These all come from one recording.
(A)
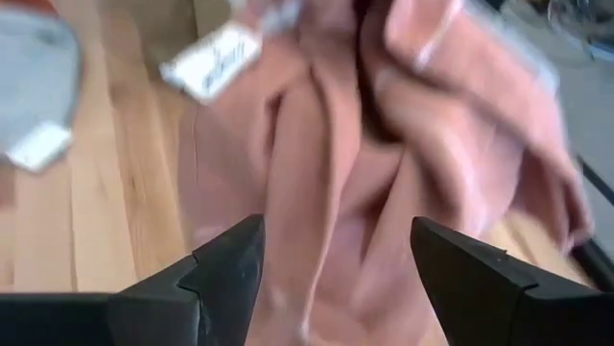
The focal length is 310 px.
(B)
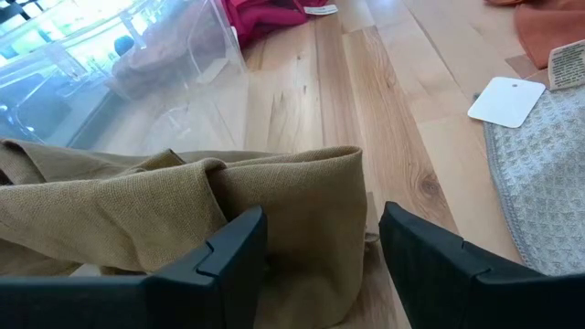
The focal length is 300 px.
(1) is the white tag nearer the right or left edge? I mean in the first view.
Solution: left
